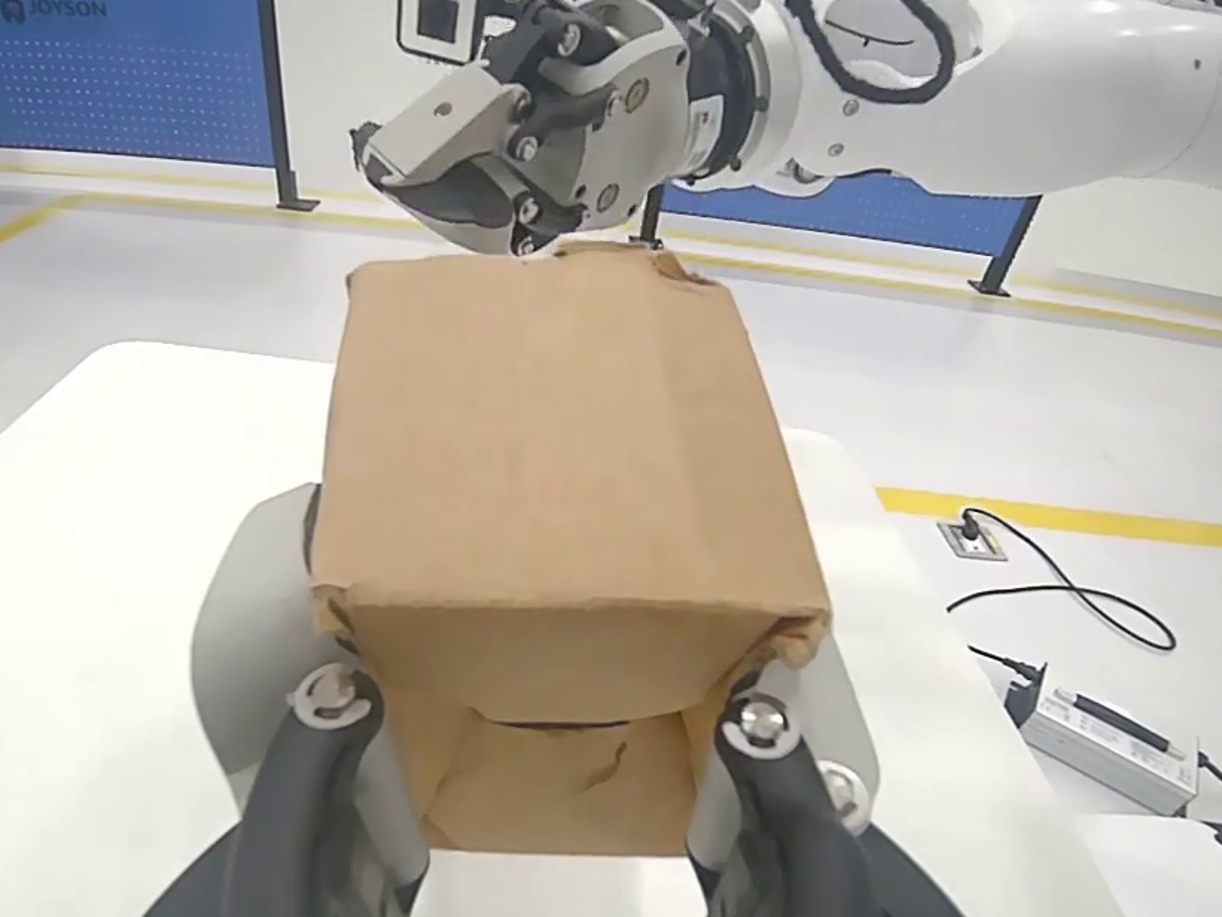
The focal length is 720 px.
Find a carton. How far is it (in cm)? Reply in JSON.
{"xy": [554, 454], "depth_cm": 10.5}
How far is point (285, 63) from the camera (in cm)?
246.4
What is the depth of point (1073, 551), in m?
1.577
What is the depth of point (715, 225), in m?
2.871
